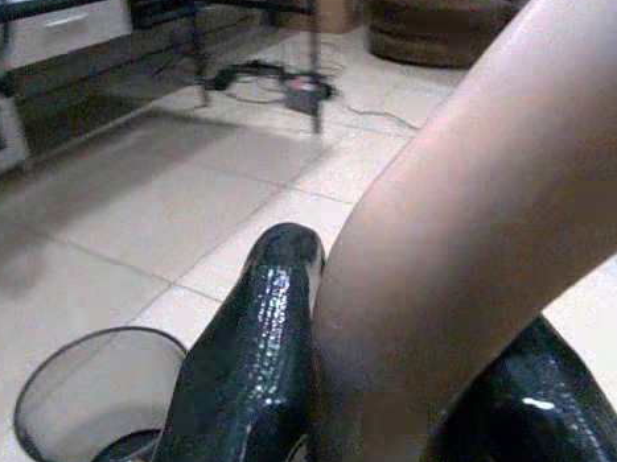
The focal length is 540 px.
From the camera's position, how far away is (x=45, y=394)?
748 mm

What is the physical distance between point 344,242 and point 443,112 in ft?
0.06

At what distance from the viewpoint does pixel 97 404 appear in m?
0.83

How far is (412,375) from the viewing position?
6.2cm

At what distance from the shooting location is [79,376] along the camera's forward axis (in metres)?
0.78

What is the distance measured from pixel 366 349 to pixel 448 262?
0.048ft

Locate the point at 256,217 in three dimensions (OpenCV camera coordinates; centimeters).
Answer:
(-13.1, -3.5, 136.4)

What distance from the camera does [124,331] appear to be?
30.77 inches

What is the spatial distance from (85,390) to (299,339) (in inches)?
33.07

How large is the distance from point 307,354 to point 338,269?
1.2 centimetres

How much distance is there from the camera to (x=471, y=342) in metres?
0.06

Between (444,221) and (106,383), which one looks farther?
(106,383)

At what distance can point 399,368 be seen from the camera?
6.2cm

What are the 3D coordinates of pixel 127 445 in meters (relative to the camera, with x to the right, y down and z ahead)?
(-0.286, 0.339, 0.872)

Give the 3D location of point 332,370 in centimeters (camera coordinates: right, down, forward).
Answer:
(0.3, 1.7, 6.6)

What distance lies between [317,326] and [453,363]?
0.056ft

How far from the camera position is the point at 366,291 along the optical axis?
0.202ft

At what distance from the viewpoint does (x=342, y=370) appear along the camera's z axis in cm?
6.5
